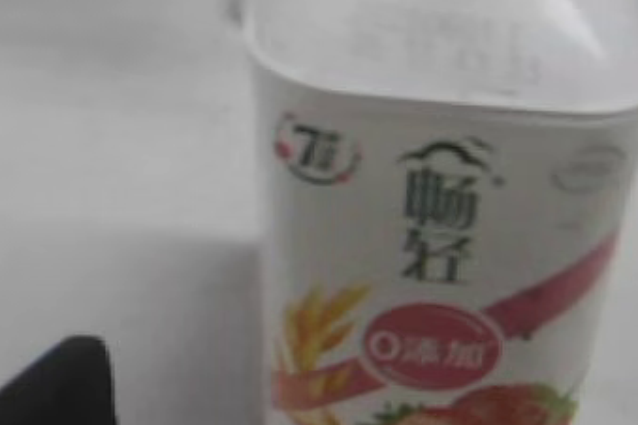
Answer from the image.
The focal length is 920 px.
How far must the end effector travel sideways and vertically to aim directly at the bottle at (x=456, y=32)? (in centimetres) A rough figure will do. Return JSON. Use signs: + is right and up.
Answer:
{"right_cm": 0, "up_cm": 5}
